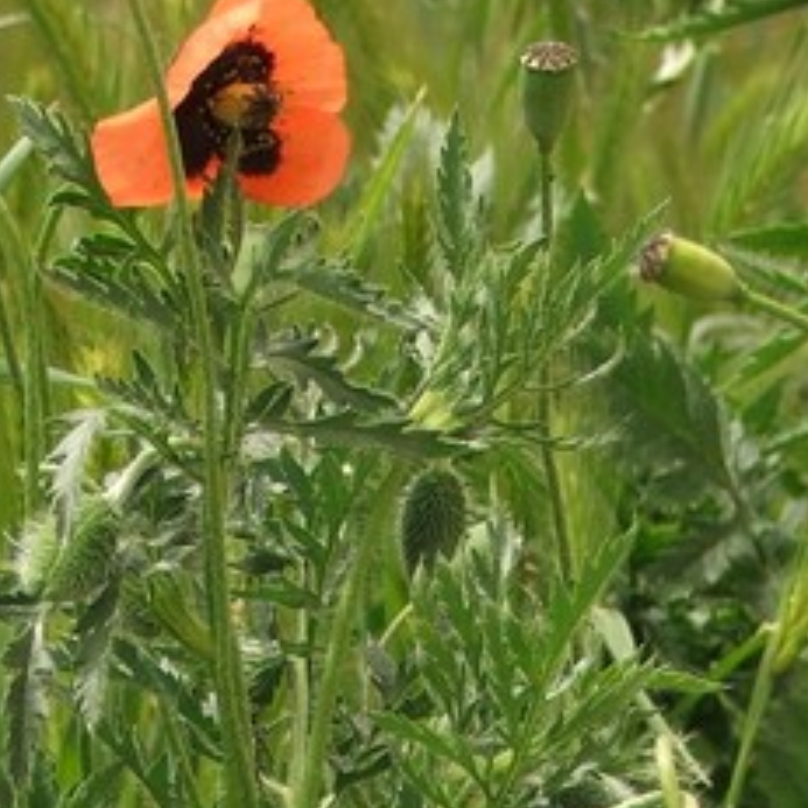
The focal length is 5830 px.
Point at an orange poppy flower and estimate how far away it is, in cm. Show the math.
Pixel: (239, 106)
Edges: (106, 190), (337, 47)
Span in pixels = sqrt((337 - 106)**2 + (190 - 47)**2) = 272 px
Physical span ~ 3.9 cm
Depth = focal length * physical span / span in pixels = 5830 * 3.9 / 272 = 83.6 cm
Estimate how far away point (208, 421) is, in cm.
79.6
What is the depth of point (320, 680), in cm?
86.3
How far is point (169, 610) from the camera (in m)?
0.844
